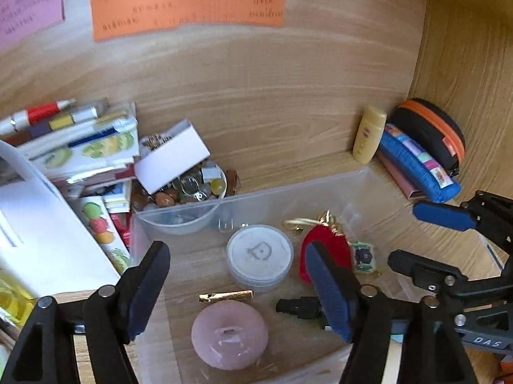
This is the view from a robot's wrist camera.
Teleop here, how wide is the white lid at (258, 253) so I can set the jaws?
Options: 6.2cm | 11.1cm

6.2cm

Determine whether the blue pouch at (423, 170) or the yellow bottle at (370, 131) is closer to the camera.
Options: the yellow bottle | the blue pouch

the blue pouch

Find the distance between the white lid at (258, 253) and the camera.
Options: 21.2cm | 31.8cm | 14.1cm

21.2cm

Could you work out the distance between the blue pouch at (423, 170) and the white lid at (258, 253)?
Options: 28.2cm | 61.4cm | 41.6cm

28.2cm

